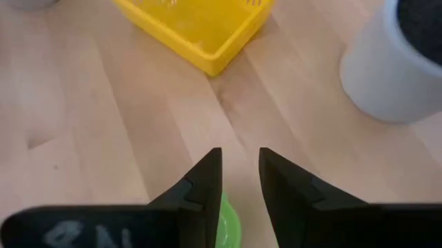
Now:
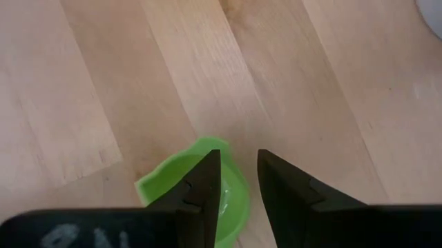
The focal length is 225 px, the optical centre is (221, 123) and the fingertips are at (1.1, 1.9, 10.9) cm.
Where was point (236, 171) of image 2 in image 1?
[231, 208]
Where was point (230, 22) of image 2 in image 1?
[223, 108]
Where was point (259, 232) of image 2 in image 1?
out of view
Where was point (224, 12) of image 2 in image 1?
[219, 102]
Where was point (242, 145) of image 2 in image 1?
[235, 188]
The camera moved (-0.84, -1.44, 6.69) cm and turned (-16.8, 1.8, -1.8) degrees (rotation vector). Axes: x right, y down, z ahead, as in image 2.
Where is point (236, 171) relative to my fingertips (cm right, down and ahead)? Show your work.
Match in image 1: (231, 208)
Lens distortion: small
With the camera's turn undone = (231, 208) rotated by (16.8, -1.8, 1.8) degrees = (222, 138)
Disparity in y = 138 − 171 = -33 px
Pixels from centre = 138 − 123 = 15 px
Depth = (focal length × move down − pixels from centre × move ahead) / disparity = (225 × (-1.44) − 15 × 6.69) / (-33) = (-324 − 100.35) / (-33) = -424.35 / (-33) = 12.9 cm
Right of the camera = (x − centre x) × depth / focal length = (236 − 221) × 12.9 / 225 = 0.9 cm
Down from the camera = (y − centre y) × depth / focal length = (171 − 123) × 12.9 / 225 = 2.8 cm
Offset = (right, down, depth) − fingertips = (0.9, 2.8, 12.9) − (1.1, 1.9, 10.9) = (-0.2, 0.9, 2.0) cm
Would the fingertips close on that exact spot? maybe
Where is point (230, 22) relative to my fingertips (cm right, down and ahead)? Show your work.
Match in image 1: (223, 108)
Lens distortion: small, but the shift is too small to rely on once the turn is undone
Depth by eye ≈ 14.0 cm
Right of the camera = (x − centre x) × depth / focal length = (230 − 221) × 14.0 / 225 = 0.6 cm
Down from the camera = (y − centre y) × depth / focal length = (22 − 123) × 14.0 / 225 = -6.3 cm
Offset = (right, down, depth) − fingertips = (0.6, -6.3, 14.0) − (1.1, 1.9, 10.9) = (-0.5, -8.2, 3.1) cm
Would the fingertips close on that exact spot? no
